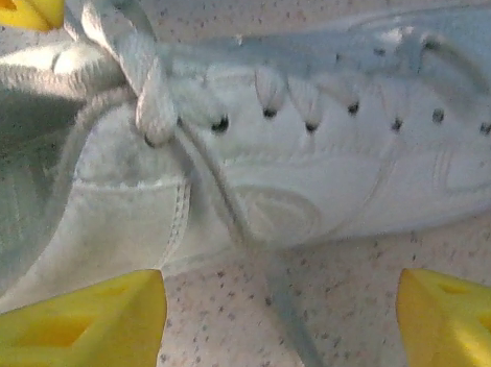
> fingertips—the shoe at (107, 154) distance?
5 cm
